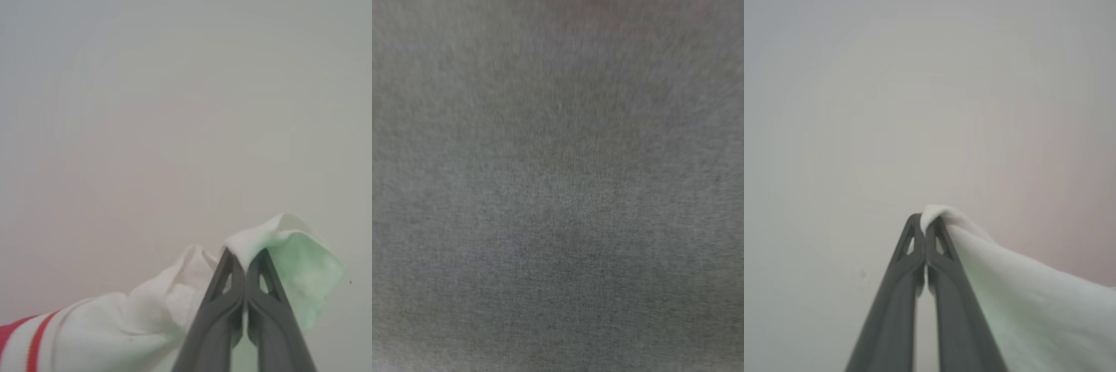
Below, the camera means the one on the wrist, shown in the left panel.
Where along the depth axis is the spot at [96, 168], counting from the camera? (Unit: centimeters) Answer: About 38.8 cm.
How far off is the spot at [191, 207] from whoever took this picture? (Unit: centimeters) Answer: About 35.8 cm.
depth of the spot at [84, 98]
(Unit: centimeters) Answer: About 39.9 cm.
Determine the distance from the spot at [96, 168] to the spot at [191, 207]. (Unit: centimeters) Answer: About 12.0 cm.
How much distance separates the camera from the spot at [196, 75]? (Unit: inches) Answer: About 14.3 in.
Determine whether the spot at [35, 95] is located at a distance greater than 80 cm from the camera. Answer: No.
